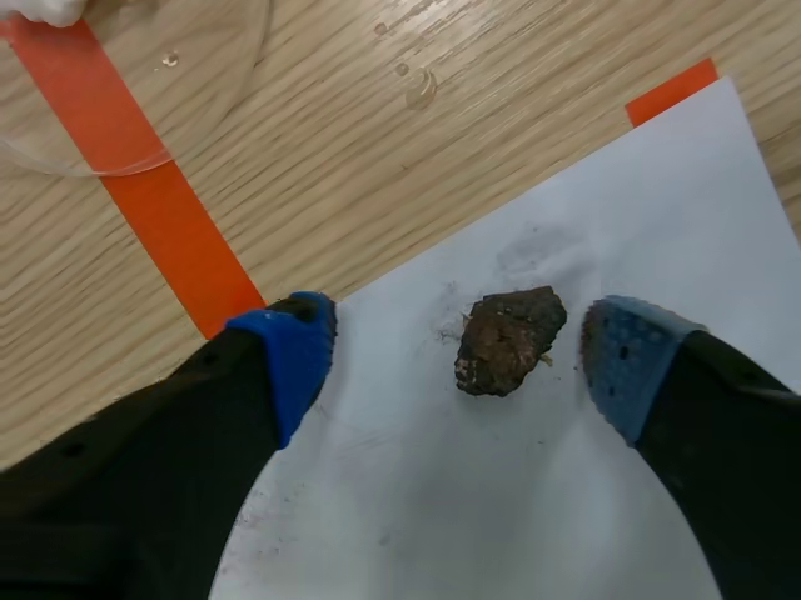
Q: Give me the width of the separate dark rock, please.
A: 0.017 metres
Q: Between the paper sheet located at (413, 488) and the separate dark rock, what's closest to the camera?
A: the separate dark rock
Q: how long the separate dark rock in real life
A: 0.028 metres
